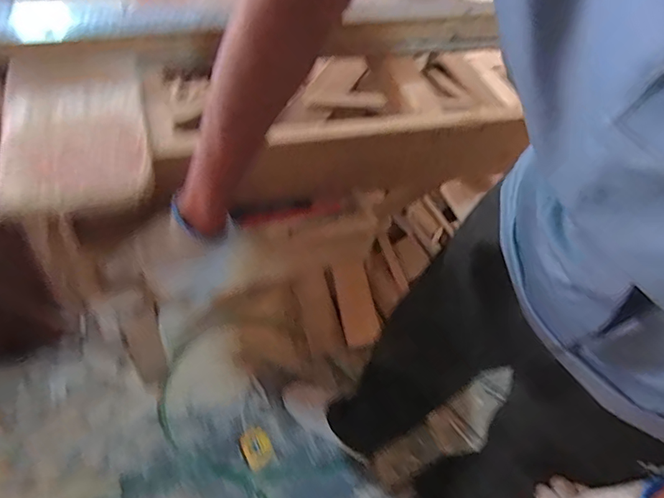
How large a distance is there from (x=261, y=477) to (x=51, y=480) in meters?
0.420

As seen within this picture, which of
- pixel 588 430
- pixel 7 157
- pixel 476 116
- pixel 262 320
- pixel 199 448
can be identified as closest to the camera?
pixel 7 157

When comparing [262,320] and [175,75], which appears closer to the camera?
[175,75]

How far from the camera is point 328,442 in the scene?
3.532 feet

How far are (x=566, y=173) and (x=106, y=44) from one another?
53.8 cm

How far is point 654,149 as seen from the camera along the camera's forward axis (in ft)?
0.704

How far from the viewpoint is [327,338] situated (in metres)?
1.166

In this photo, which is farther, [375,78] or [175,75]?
[375,78]

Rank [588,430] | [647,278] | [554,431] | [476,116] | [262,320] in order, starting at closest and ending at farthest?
[647,278] → [588,430] → [554,431] → [476,116] → [262,320]

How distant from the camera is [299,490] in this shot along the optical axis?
1.013m

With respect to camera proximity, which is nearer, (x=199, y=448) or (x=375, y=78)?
(x=375, y=78)

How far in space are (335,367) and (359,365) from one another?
0.199ft

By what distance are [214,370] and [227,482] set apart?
0.793 ft

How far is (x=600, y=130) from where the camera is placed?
240mm

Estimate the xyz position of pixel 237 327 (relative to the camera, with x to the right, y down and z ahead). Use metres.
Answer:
(-0.232, 0.192, 1.126)

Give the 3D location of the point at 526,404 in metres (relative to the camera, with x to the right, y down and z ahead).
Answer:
(0.243, 0.194, 0.584)

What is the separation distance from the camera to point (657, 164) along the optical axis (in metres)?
0.219

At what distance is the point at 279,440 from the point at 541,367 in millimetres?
726

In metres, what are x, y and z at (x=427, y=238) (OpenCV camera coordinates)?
(0.280, -0.031, 1.364)

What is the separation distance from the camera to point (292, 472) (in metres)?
1.034

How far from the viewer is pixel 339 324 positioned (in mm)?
1174

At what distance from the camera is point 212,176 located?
1.475ft

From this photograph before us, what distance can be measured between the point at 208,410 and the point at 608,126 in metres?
1.029
